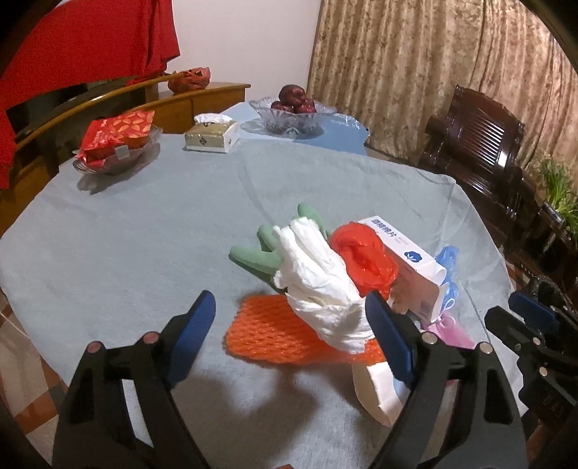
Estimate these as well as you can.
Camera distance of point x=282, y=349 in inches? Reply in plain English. I'd estimate 6.1 inches.
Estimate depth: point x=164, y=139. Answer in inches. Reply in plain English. About 21.5 inches from the camera.
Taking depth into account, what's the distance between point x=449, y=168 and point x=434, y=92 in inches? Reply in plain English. Roughly 38.7 inches in a straight line.
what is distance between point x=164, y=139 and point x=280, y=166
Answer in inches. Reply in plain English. approx 15.9 inches
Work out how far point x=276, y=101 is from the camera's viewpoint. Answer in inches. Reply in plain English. About 24.7 inches from the camera.
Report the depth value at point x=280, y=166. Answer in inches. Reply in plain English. It's roughly 17.8 inches from the lens.
